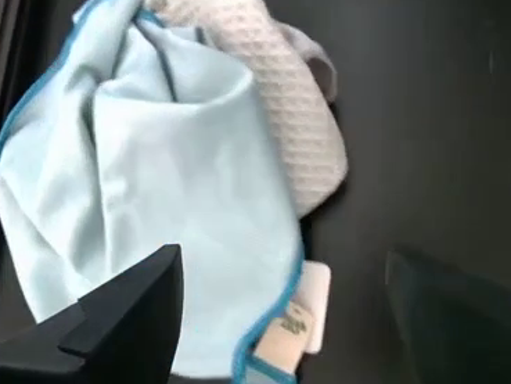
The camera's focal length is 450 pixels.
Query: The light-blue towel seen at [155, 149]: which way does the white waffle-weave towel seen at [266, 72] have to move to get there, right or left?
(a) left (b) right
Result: (a)
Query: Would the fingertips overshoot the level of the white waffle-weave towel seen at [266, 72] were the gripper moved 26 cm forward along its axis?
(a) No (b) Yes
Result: (b)
